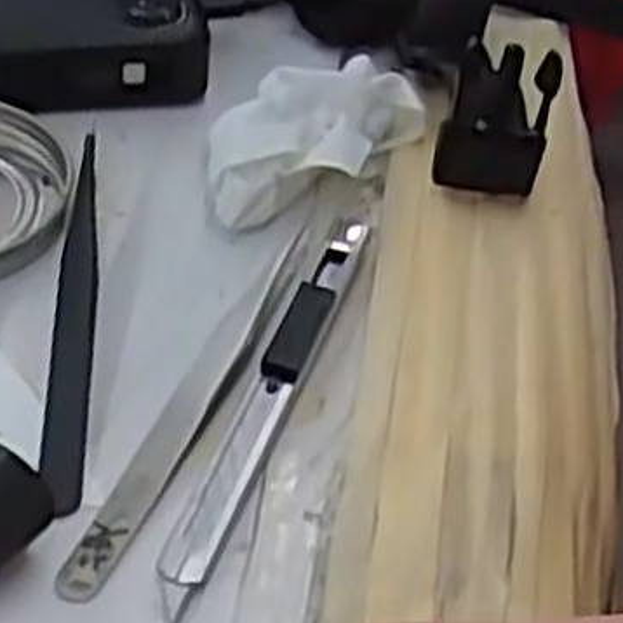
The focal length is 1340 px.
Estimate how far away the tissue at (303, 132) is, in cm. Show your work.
Opposite edges: (207, 189), (418, 90)
Physical size across the view ≈ 6.8 cm
Apparent size = √((418 - 207)² + (189 - 90)²) = 233 px
Depth = focal length × physical size / apparent size = 1340 × 6.8 / 233 = 39.1 cm
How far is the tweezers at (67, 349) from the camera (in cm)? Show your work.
Opposite edges: (91, 133), (58, 518)
Physical size across the view ≈ 9.7 cm
Apparent size = √((91 - 58)² + (518 - 133)²) = 386 px
Depth = focal length × physical size / apparent size = 1340 × 9.7 / 386 = 33.7 cm
